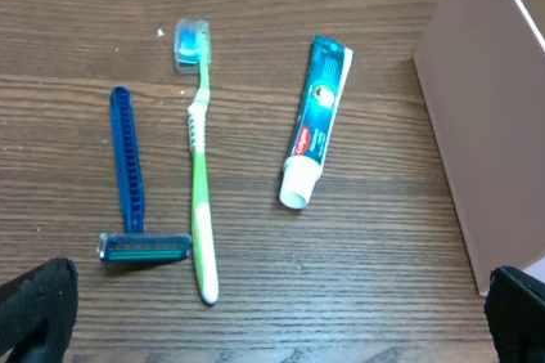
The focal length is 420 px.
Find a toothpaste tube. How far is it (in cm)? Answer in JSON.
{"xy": [330, 61], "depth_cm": 29.3}
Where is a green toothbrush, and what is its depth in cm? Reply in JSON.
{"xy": [190, 28], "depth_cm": 28.8}
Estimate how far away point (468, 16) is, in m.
0.249
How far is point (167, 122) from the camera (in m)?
0.255
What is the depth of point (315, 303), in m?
0.203
